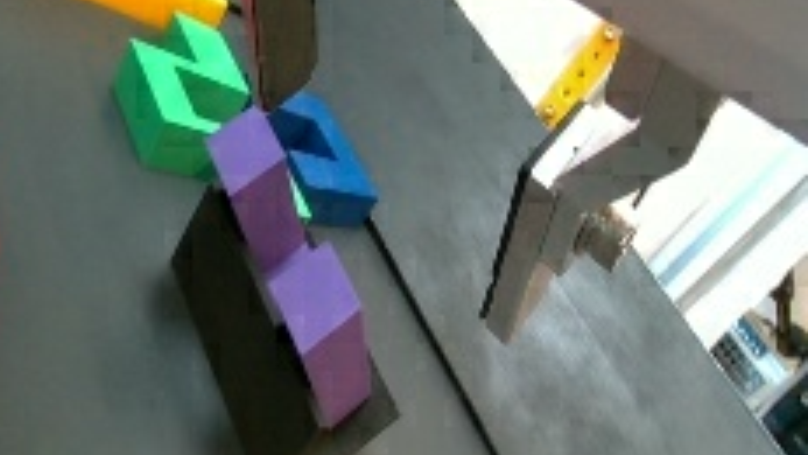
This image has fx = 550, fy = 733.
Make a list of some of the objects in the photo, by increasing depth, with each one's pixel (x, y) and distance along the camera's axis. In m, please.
1. purple block: [313, 292]; 0.236 m
2. purple block: [250, 162]; 0.260 m
3. green block: [176, 92]; 0.356 m
4. green block: [302, 208]; 0.387 m
5. blue block: [334, 183]; 0.444 m
6. yellow block: [582, 75]; 0.577 m

